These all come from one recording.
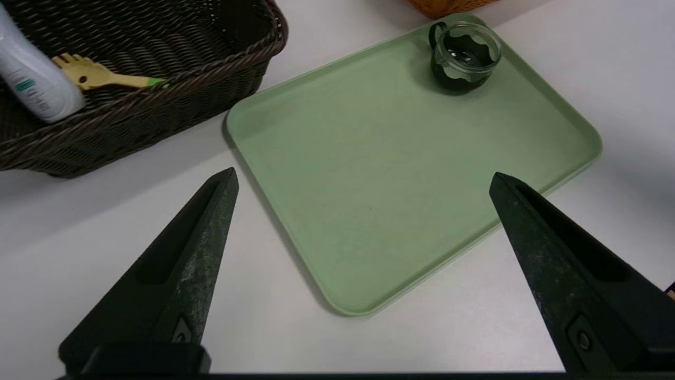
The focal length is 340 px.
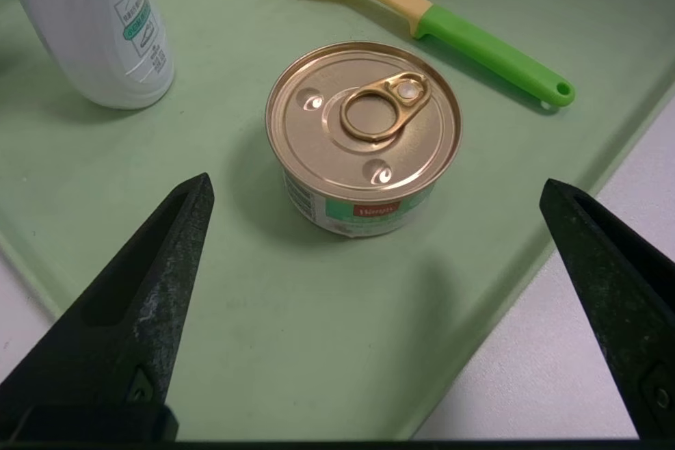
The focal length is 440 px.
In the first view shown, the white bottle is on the left.
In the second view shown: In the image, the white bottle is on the left.
